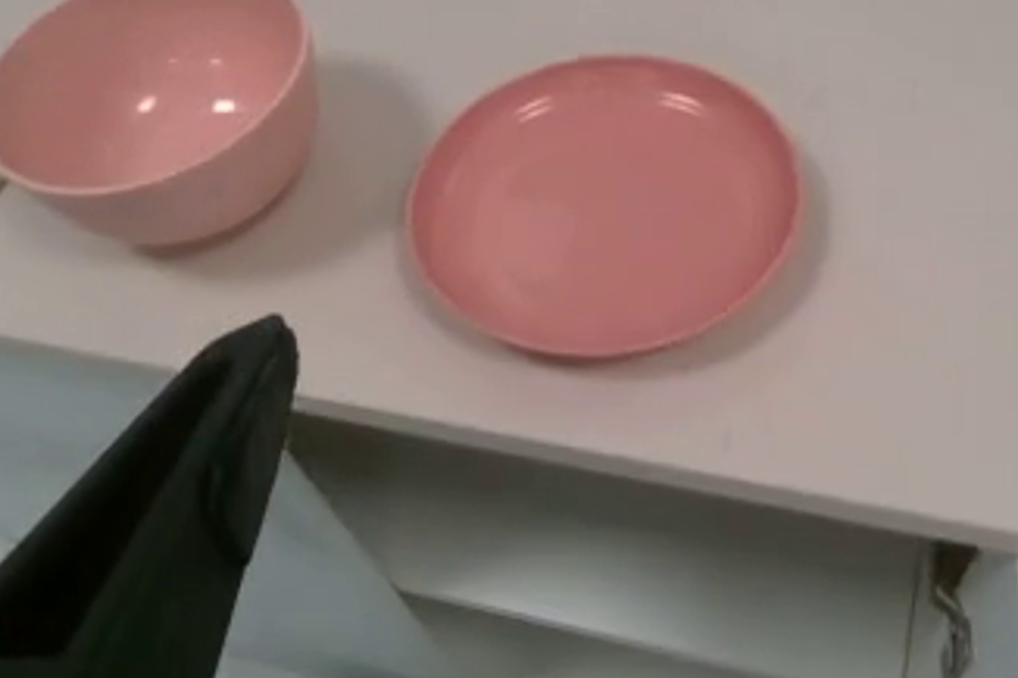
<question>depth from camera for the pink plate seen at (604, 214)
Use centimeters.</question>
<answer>Approx. 46.1 centimeters.</answer>
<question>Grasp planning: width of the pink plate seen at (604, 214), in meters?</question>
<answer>Approx. 0.169 meters.</answer>
